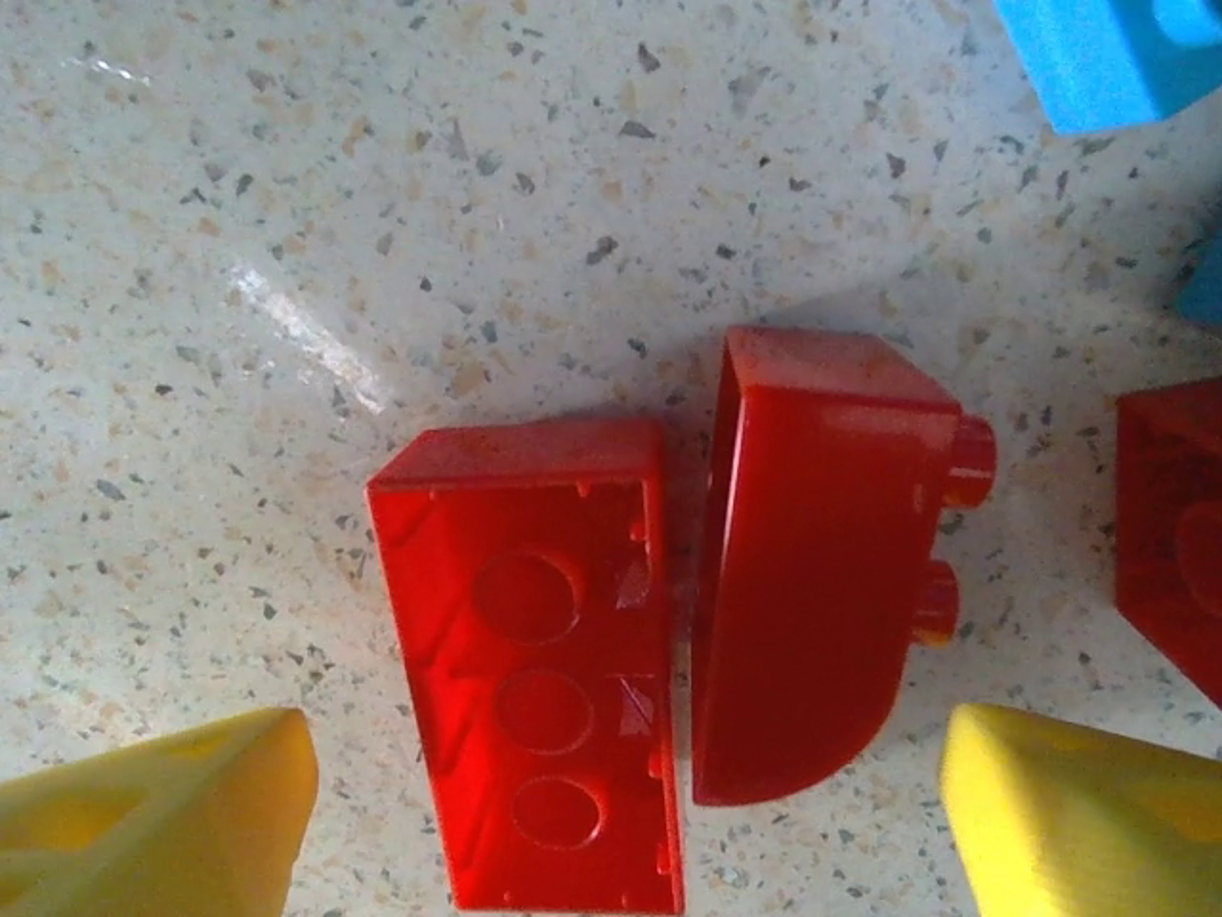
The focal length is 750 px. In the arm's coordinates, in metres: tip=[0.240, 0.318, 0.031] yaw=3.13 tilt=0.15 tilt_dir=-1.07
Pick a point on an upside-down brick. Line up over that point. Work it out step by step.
Upside-down brick: at (545, 736)
Going straight down, the gripper lands at: (624, 743)
Error right in the image: about -0.010 m
Error up in the image: about 0.002 m
Image right, in the arm's axes = (cos(yaw), sin(yaw)) = (cos(3.13), sin(3.13)) = (-1.000, 0.012)
Image up, in the arm's axes = (-sin(yaw), cos(yaw)) = (-0.012, -1.000)
Move = error right * image right + error up * image up = -0.010 * (-1.000, 0.012) + 0.002 * (-0.012, -1.000) = (0.010, -0.002) m
New position = tip + move = (0.240, 0.318) + (0.010, -0.002) = (0.250, 0.316) m
Length of the move = sqrt(0.010^2 + (-0.002)^2) = 0.010 m
Lined up already (within 0.02 m)? 0.010 < 0.02, so yes
